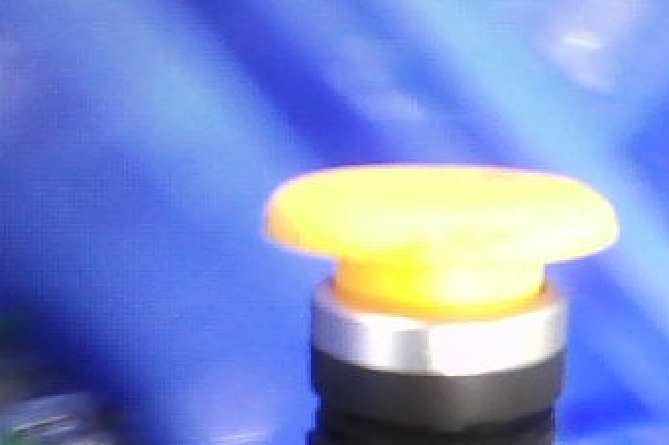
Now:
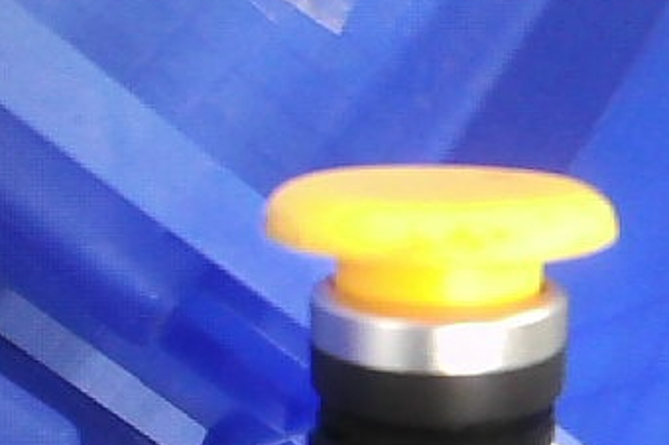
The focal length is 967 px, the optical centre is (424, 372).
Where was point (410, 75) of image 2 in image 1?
[645, 141]
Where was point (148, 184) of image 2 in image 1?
hidden
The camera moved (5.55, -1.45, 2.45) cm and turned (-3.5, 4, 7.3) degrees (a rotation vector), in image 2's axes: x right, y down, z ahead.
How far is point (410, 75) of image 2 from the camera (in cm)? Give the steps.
In image 1: (645, 141)
Lens distortion: small
Without the rotation = (645, 141) rotated by (3.5, -4, -7.3) degrees = (543, 59)
Disparity in x = 543 - 410 = 133 px
Pixels from centre = 543 - 424 = 119 px
Depth = (focal length * move right - pixels from centre * move ahead) / disparity = (967 * 5.55 - 119 * 2.45) / 133 = (5366.85 - 291.55) / 133 = 5075.3 / 133 = 38.2 cm
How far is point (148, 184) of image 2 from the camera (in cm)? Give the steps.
In image 1: hidden, so can't triangulate
Estimated depth: about 14.9 cm
